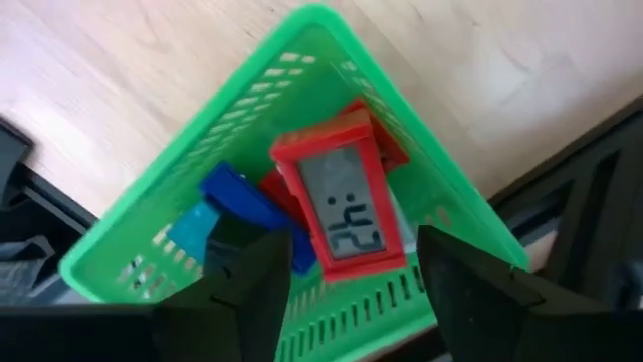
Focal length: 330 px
Fingertips to the red digital clock at (342,205), what's the distance? Round it. 2 centimetres
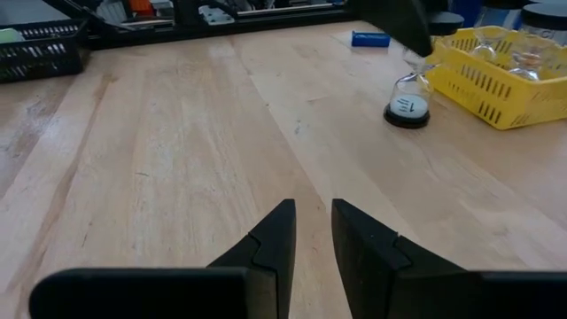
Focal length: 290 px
Fingertips to the small sand timer at (407,97), what's the distance? Round it. 22 centimetres
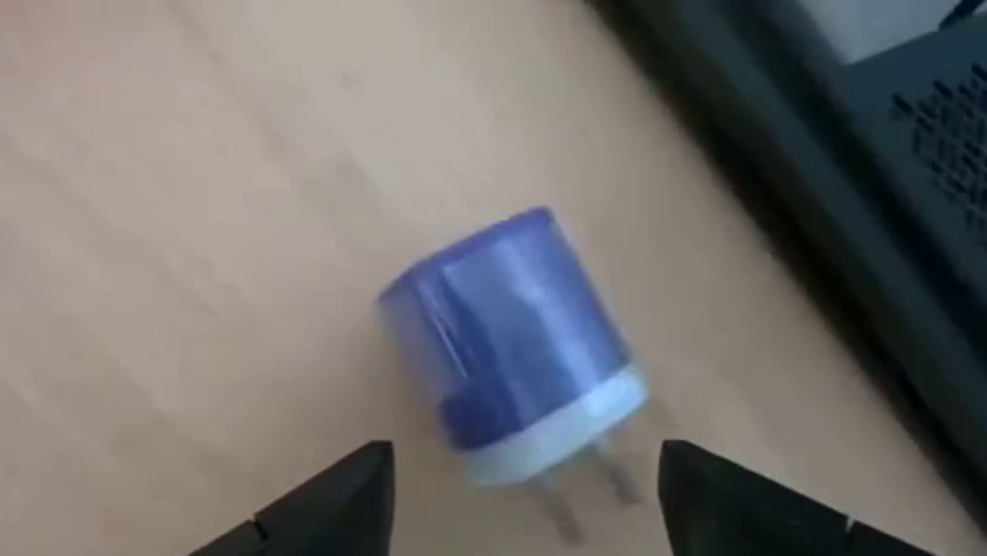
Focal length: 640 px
Fingertips to the dark frame rail at (776,187), what's the distance? Round it. 7 centimetres
